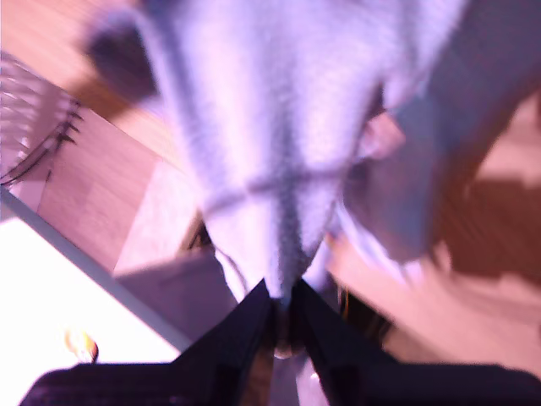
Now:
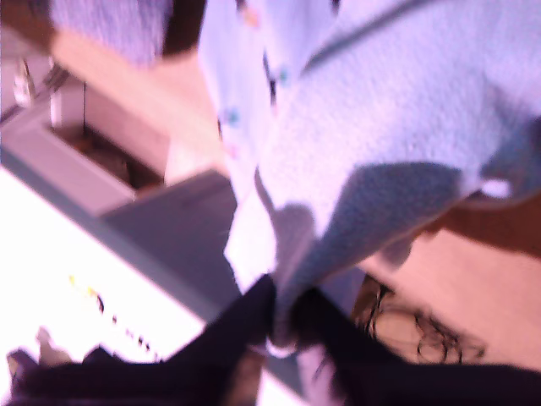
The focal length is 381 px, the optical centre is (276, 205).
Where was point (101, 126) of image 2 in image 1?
[56, 217]
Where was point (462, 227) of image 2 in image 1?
[431, 260]
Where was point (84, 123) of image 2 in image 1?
[39, 213]
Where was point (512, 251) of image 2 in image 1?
[463, 275]
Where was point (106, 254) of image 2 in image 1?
[116, 303]
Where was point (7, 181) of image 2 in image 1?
[26, 233]
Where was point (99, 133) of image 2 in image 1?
[52, 223]
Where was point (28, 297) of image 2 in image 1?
[3, 356]
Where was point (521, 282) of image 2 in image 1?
[471, 298]
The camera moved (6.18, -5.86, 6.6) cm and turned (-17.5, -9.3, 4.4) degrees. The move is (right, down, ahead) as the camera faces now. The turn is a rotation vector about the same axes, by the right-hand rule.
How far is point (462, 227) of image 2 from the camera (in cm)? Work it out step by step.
Match in image 1: (431, 260)
Lens distortion: small
Corrected for the turn = (431, 260) rotated by (17.5, 9.3, -4.4) degrees = (510, 126)
Disparity in y = 126 - 227 = -101 px
Pixels from centre = 126 - 205 = -79 px
Depth = (focal length * move down - pixels from centre * move ahead) / disparity = (381 * (-5.86) - (-79) * 6.6) / (-101) = (-2232.66 - (-521.4)) / (-101) = -1711.26 / (-101) = 16.9 cm
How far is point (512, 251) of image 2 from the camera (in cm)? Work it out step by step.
Match in image 1: (463, 275)
Lens distortion: small
Corrected for the turn = (463, 275) rotated by (17.5, 9.3, -4.4) degrees = (547, 140)
Disparity in y = 140 - 251 = -111 px
Pixels from centre = 140 - 205 = -65 px
Depth = (focal length * move down - pixels from centre * move ahead) / disparity = (381 * (-5.86) - (-65) * 6.6) / (-111) = (-2232.66 - (-429)) / (-111) = -1803.66 / (-111) = 16.2 cm
